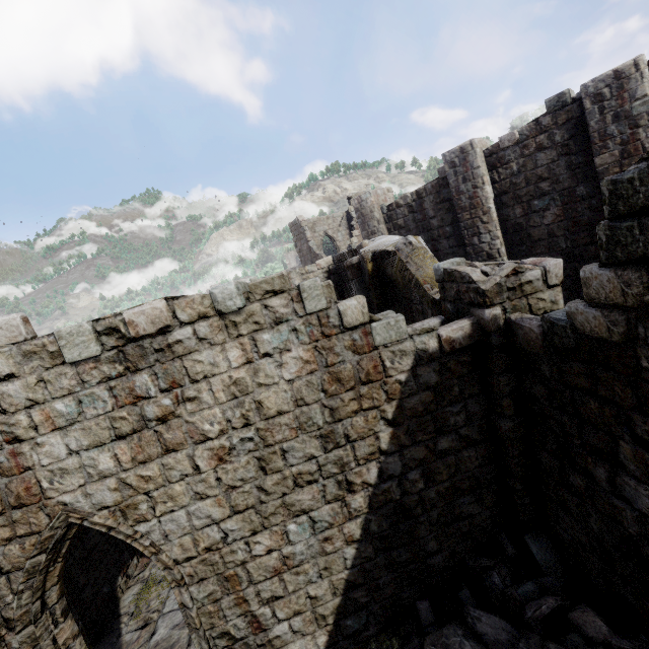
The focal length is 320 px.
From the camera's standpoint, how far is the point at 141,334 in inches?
170

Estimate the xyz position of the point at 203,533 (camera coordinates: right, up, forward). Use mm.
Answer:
(-1807, -3123, 4840)

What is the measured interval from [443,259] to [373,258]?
6410 mm

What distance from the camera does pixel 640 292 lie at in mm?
2934

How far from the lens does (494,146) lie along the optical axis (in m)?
11.4

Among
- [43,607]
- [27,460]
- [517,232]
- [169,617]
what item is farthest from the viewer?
[517,232]

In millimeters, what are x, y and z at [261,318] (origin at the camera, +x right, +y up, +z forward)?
(-913, 80, 4676)

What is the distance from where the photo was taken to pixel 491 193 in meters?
11.8

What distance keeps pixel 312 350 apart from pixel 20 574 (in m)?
4.97

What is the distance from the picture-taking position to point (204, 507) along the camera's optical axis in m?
4.79

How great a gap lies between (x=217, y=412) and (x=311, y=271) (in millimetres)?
10202

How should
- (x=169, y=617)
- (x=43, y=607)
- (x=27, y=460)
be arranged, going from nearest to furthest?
1. (x=27, y=460)
2. (x=43, y=607)
3. (x=169, y=617)

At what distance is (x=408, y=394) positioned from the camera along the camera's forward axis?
5117 mm

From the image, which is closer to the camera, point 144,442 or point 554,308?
point 144,442

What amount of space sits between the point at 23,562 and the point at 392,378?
5.69 metres

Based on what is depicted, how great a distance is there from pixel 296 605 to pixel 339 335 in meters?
4.48

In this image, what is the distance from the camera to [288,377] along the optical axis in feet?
15.7

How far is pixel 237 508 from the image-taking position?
4.88m

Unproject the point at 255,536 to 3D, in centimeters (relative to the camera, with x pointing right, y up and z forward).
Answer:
(-107, -326, 498)

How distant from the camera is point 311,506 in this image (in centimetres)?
508

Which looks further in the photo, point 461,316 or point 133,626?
point 133,626

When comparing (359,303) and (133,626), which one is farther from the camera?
(133,626)

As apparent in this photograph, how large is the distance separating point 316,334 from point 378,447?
208 cm
